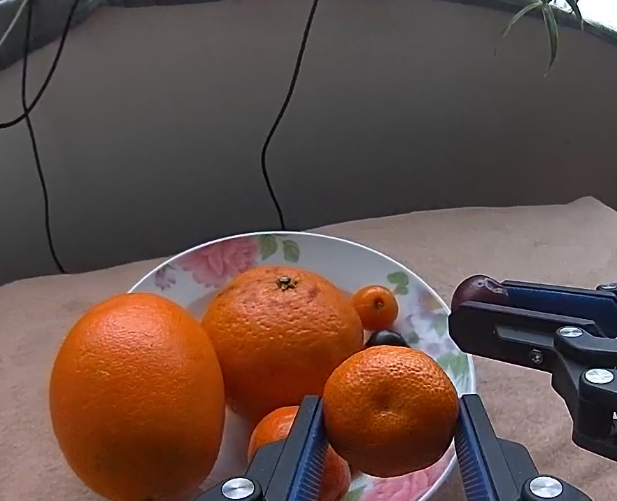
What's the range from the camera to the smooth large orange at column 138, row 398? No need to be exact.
11 cm
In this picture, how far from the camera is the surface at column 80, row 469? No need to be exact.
11 cm
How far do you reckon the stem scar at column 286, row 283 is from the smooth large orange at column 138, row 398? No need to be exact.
8 cm
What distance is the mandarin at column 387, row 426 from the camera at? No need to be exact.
10 cm
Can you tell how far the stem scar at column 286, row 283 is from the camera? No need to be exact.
18 cm
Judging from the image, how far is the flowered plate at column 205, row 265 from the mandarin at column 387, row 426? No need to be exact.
17 cm
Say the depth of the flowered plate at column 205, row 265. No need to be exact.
24 cm
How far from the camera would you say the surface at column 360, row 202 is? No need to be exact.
48 cm
